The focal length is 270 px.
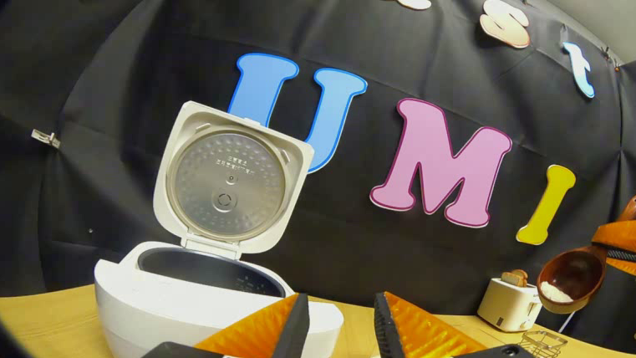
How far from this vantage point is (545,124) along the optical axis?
1.885ft

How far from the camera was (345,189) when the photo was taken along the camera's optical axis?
2.057 feet

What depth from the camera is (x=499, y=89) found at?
0.59m

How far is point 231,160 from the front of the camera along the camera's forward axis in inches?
16.15

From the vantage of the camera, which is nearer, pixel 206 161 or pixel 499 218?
pixel 206 161

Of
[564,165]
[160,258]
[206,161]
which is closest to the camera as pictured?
[160,258]

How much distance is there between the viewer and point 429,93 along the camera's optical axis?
603 millimetres

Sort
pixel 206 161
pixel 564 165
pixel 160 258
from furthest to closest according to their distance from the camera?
pixel 564 165
pixel 206 161
pixel 160 258

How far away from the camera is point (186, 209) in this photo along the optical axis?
1.302 feet

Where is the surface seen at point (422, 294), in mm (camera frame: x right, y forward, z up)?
(289, 656, -380)

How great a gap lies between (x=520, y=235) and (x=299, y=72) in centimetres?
80.7

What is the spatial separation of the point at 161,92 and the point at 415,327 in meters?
0.81

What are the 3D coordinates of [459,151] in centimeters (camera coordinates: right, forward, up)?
(35.3, 60.2, 7.7)

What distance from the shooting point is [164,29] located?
2.076 ft

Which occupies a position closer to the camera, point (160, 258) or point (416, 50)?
point (160, 258)

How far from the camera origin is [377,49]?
1.995 ft

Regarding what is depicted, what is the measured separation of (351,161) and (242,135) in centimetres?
29.3

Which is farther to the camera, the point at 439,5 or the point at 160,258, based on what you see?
the point at 439,5

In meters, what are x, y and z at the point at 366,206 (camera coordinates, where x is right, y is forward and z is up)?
(0.116, 0.631, -0.075)

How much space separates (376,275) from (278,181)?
413 mm

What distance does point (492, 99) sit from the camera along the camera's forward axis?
0.59 m

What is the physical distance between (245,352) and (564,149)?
0.95 m

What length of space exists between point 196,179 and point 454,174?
57.2 cm
